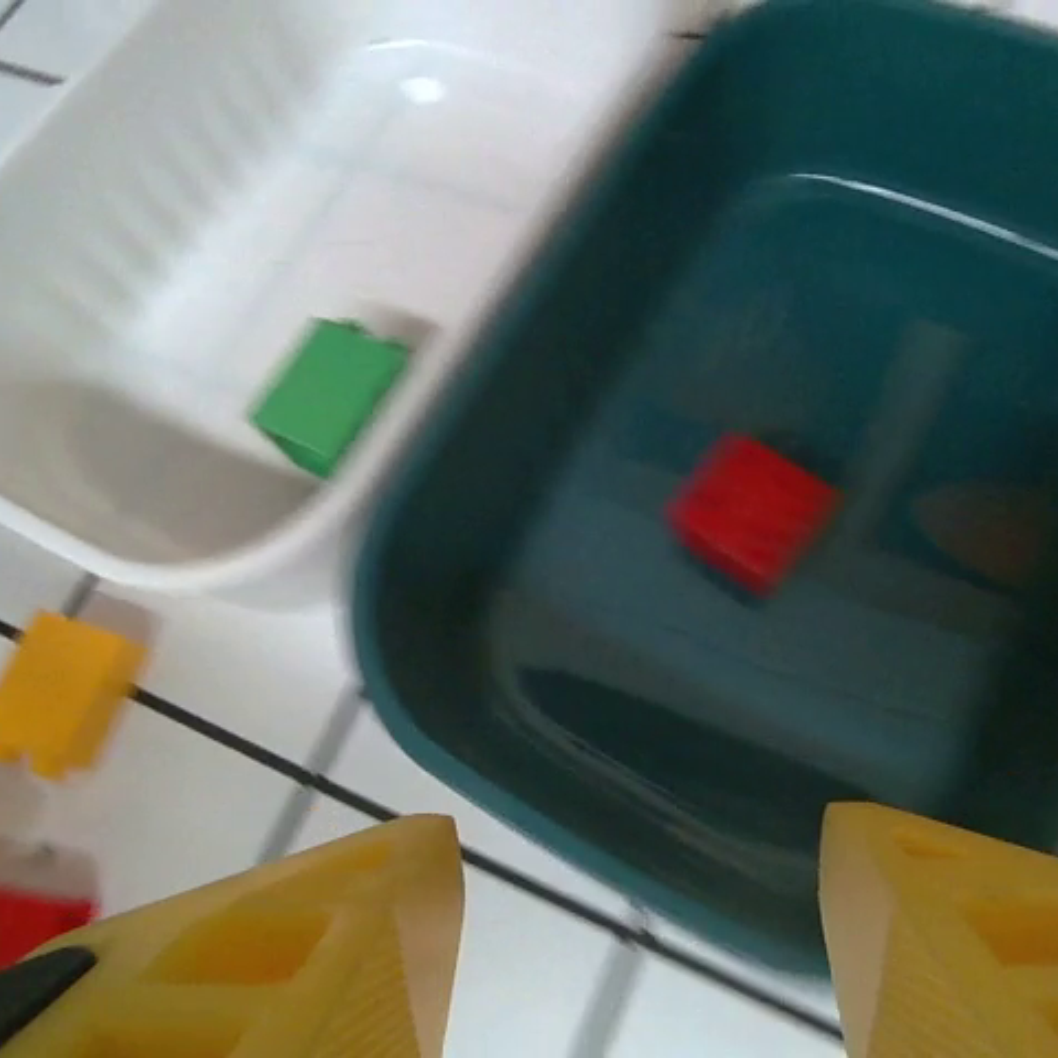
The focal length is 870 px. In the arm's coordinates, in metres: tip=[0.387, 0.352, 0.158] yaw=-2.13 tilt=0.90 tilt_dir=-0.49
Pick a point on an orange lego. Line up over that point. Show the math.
Orange lego: at (54, 704)
Where the gripper would land: (674, 892)
Gap right in the picture ≈ -0.175 m
Gap up in the picture ≈ 0.054 m
Picture right, in the arm's axes = (cos(yaw), sin(yaw)) = (cos(-2.13), sin(-2.13)) = (-0.531, -0.848)
Picture up, in the arm's axes = (-sin(yaw), cos(yaw)) = (0.848, -0.531)
Move = gap right × picture right + gap up × picture up = -0.175 × (-0.531, -0.848) + 0.054 × (0.848, -0.531) = (0.139, 0.120) m
Target = tip + move = (0.387, 0.352) + (0.139, 0.120) = (0.526, 0.472) m
Distance to move = √(0.139² + 0.120²) = 0.184 m
Lined up to begin with (within 0.02 m)? 0.184 ≥ 0.02, so no
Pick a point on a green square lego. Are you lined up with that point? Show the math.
Green square lego: at (327, 391)
Where the gripper would land: (674, 892)
Gap right in the picture ≈ -0.096 m
Gap up in the picture ≈ 0.138 m
Picture right, in the arm's axes = (cos(yaw), sin(yaw)) = (cos(-2.13), sin(-2.13)) = (-0.531, -0.848)
Picture up, in the arm's axes = (-sin(yaw), cos(yaw)) = (0.848, -0.531)
Move = gap right × picture right + gap up × picture up = -0.096 × (-0.531, -0.848) + 0.138 × (0.848, -0.531) = (0.168, 0.008) m
Target = tip + move = (0.387, 0.352) + (0.168, 0.008) = (0.555, 0.360) m
Distance to move = √(0.168² + 0.008²) = 0.168 m
Lined up (within 0.02 m)? 0.168 ≥ 0.02, so no
